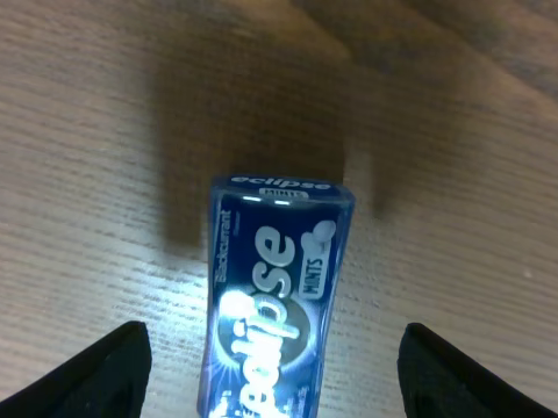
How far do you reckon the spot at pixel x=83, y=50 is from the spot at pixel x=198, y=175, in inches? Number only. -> 1.9
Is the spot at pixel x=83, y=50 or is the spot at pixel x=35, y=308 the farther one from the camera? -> spot at pixel x=35, y=308
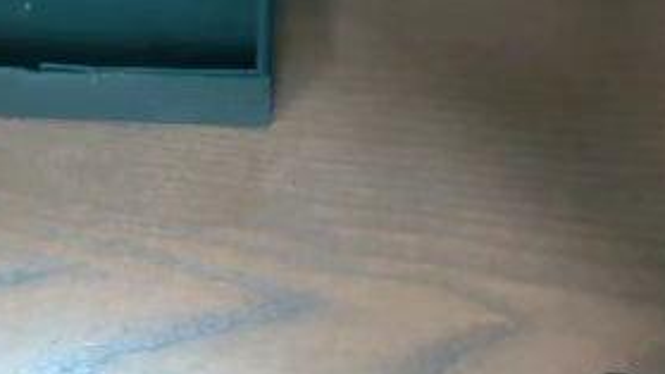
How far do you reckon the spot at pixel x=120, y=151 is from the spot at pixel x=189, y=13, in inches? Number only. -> 2.8
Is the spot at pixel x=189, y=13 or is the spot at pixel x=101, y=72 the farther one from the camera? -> spot at pixel x=189, y=13
